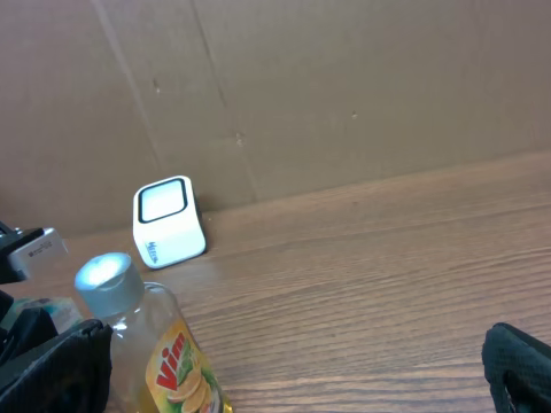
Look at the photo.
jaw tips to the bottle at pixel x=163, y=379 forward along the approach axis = 0.085 meters
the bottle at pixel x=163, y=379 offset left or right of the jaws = 0.086 meters to the left
